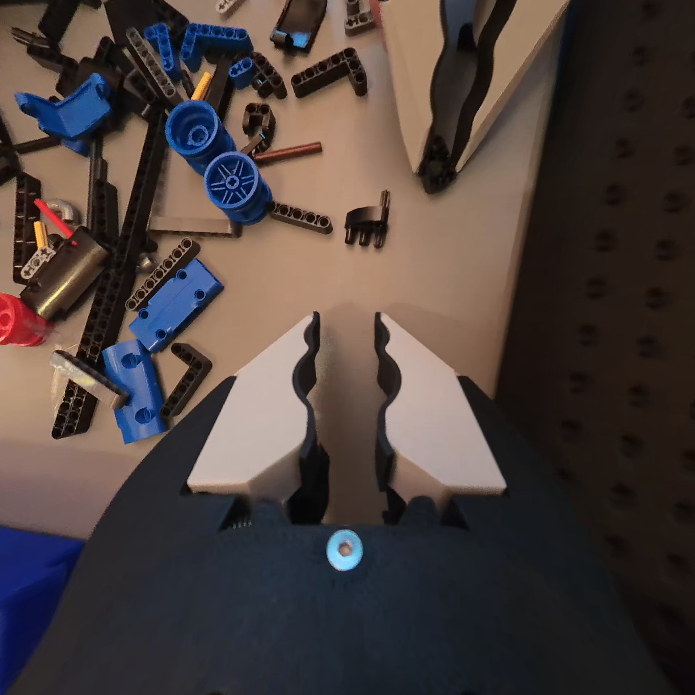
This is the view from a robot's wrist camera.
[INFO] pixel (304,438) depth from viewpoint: 0.07 meters
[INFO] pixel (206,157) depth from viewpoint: 0.16 meters
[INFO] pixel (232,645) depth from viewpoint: 0.04 meters
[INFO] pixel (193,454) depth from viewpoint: 0.07 meters
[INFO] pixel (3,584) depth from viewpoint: 0.13 meters
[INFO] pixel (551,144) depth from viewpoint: 0.15 meters
